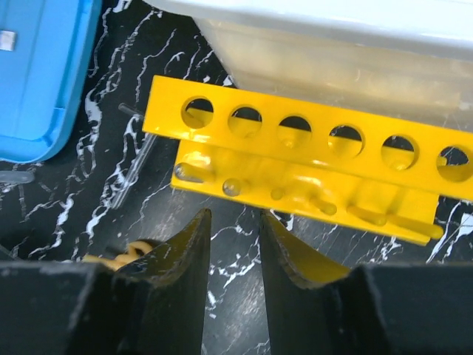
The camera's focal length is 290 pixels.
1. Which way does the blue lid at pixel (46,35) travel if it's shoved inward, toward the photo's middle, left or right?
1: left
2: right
2
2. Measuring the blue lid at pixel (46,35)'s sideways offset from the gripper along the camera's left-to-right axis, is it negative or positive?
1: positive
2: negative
2
